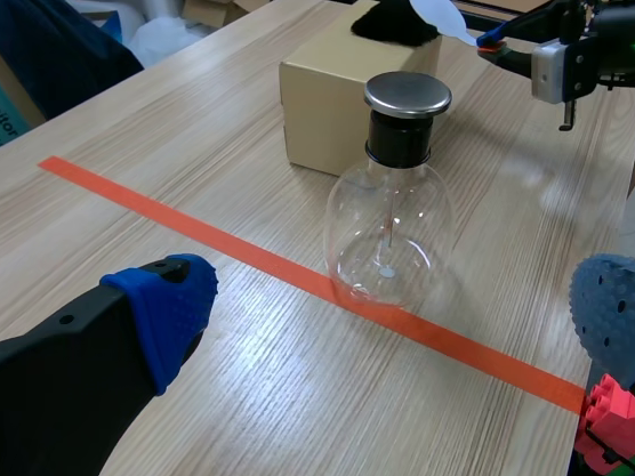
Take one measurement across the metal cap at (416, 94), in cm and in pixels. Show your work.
True size ≈ 4.7 cm
Edge pixels: (366, 94), (450, 94)
Apparent size = 450 - 366 = 84 px
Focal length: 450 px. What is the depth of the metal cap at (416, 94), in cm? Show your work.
Depth = focal length * true size / apparent size = 450 * 4.7 / 84 = 25.2 cm
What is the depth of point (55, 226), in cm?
38.5
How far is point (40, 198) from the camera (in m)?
0.409
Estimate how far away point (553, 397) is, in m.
0.289
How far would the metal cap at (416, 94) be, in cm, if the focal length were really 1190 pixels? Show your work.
Depth = focal length * true size / apparent size = 1190 * 4.7 / 84 = 66.6 cm
